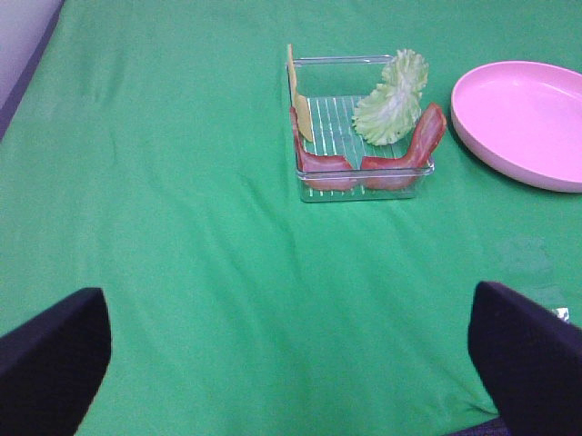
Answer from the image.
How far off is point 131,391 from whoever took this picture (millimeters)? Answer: Roughly 341 millimeters from the viewpoint.
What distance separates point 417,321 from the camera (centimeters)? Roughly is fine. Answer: Point 417,321 sits about 38 centimeters away.
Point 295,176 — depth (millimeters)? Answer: Point 295,176 sits about 486 millimeters away.
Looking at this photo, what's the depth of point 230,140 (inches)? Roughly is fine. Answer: Looks like 20 inches.
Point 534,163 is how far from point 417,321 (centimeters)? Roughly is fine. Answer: Just about 24 centimeters.
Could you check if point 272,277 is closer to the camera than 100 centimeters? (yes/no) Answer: yes
